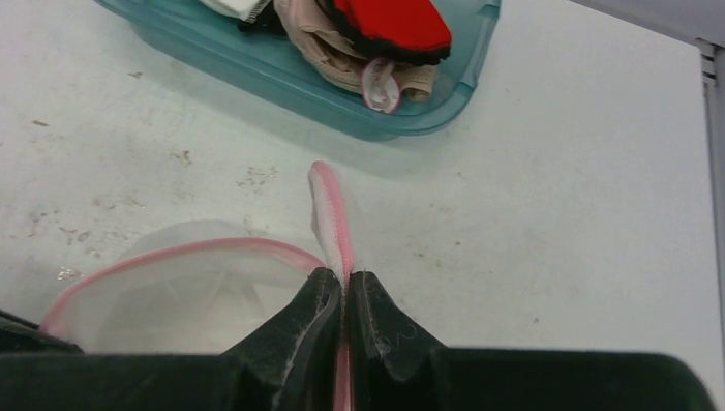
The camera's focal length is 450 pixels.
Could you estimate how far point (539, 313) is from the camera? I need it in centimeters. 44.0 cm
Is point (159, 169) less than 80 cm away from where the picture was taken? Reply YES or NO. YES
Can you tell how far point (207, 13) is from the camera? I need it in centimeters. 43.7 cm
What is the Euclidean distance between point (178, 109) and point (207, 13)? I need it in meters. 0.100 m
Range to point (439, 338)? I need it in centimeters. 40.8 cm
